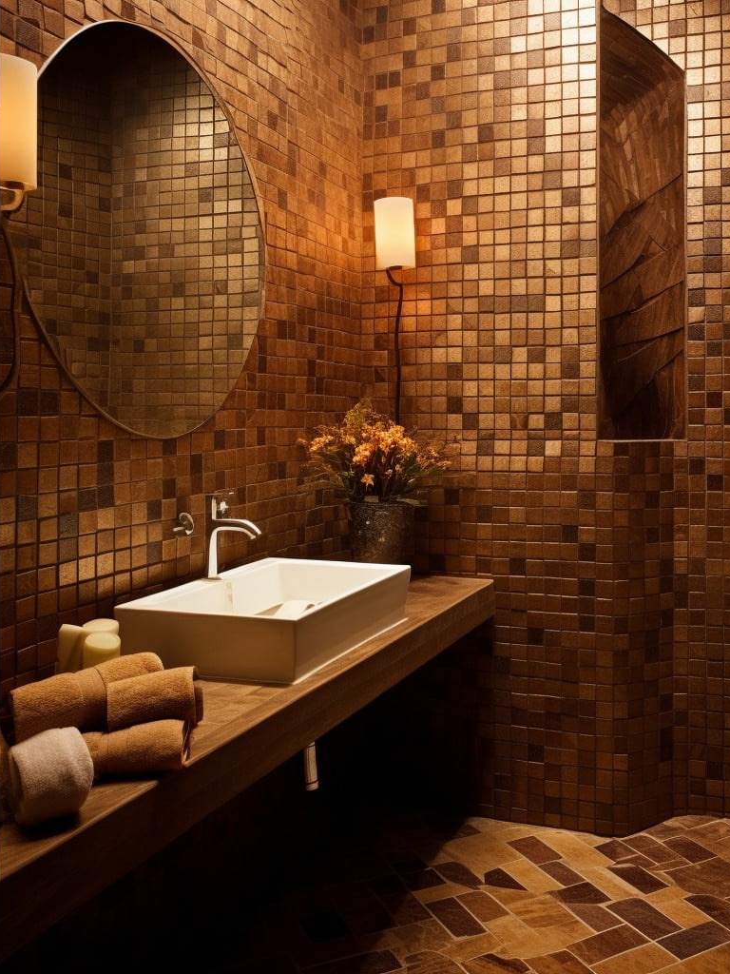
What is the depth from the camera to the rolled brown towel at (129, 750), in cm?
129.7
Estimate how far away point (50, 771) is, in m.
1.130
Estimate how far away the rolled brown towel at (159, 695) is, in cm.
139.1
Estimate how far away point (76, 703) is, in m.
1.342
